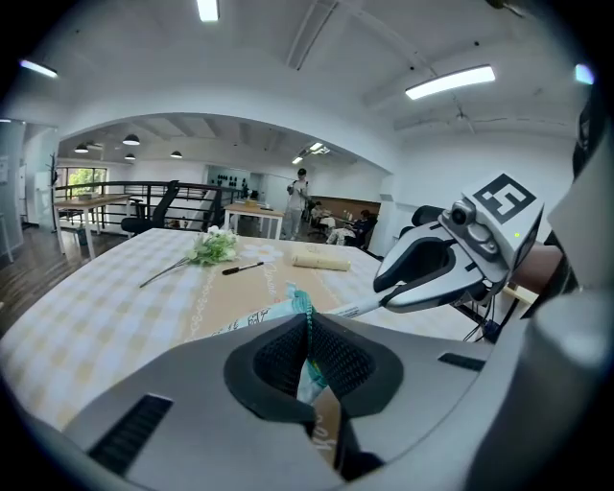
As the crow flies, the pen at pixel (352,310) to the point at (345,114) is 366.9 cm.
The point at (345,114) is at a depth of 238.5 cm.
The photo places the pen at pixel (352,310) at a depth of 13.4 cm.
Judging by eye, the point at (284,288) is 37.8 cm from the camera.
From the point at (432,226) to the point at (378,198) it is 423.6 cm.
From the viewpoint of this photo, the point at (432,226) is 15.2 cm away.
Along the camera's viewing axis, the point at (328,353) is 7.6 cm out.
